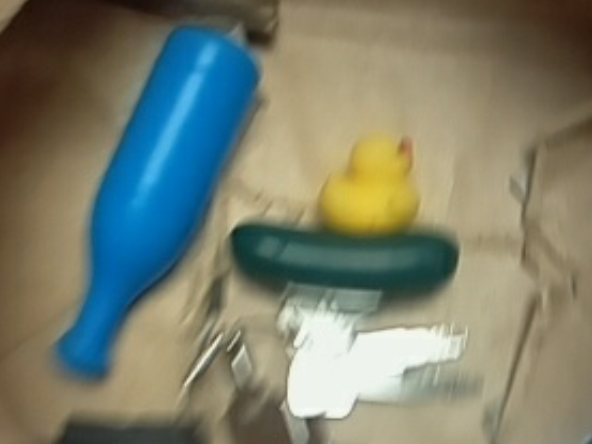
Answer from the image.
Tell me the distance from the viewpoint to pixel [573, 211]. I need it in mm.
Approximately 244 mm.
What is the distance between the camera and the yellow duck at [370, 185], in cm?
Approximately 22.5 cm.
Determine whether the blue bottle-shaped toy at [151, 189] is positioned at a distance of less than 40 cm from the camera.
Yes.
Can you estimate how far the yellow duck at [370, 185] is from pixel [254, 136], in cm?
Approximately 4.6 cm.
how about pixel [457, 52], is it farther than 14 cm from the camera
Yes.
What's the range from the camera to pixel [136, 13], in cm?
Approximately 24.8 cm.
